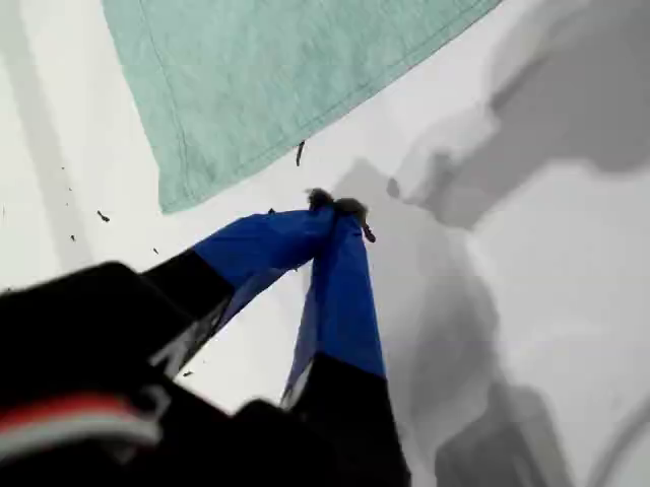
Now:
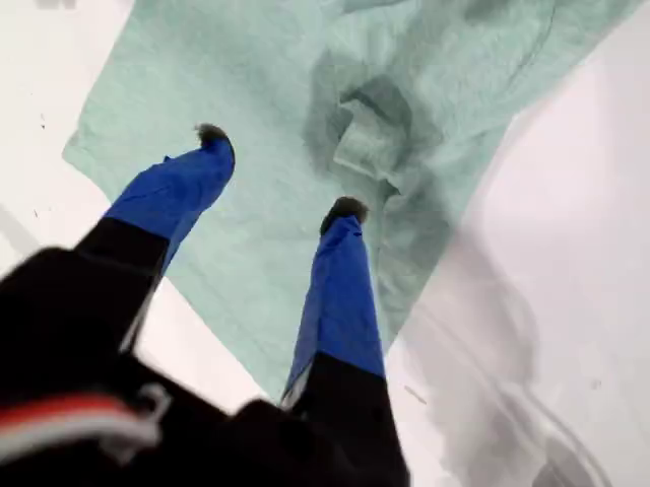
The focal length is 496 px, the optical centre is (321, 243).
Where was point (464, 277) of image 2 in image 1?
[524, 76]
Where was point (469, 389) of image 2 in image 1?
[439, 284]
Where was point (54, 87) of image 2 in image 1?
out of view
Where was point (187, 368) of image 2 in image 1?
[72, 133]
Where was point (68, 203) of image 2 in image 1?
out of view
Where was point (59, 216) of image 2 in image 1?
out of view
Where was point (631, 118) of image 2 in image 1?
out of view
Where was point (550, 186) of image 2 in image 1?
out of view
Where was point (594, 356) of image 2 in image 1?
out of view
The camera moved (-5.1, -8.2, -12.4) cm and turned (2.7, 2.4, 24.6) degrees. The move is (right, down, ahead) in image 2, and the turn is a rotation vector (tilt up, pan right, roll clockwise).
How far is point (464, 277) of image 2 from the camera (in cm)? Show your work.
Match in image 1: (524, 76)
Lens distortion: small
Without the rotation = (524, 76) rotated by (-2.7, -2.4, -24.6) degrees = (418, 40)
Shift in y = 40 - 277 = -237 px
Pixels from centre = 40 - 243 = -203 px
Depth = (focal length * move down - pixels from centre * move ahead) / shift = (496 * (-8.2) - (-203) * (-12.4)) / (-237) = (-4067.2 - 2517.2) / (-237) = -6584.4 / (-237) = 27.8 cm
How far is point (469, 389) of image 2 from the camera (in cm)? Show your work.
Match in image 1: (439, 284)
Lens distortion: small
Without the rotation = (439, 284) rotated by (-2.7, -2.4, -24.6) degrees = (429, 258)
Shift in y = 258 - 389 = -131 px
Pixels from centre = 258 - 243 = 15 px
Depth = (focal length * move down - pixels from centre * move ahead) / shift = (496 * (-8.2) - 15 * (-12.4)) / (-131) = (-4067.2 - (-186)) / (-131) = -3881.2 / (-131) = 29.6 cm
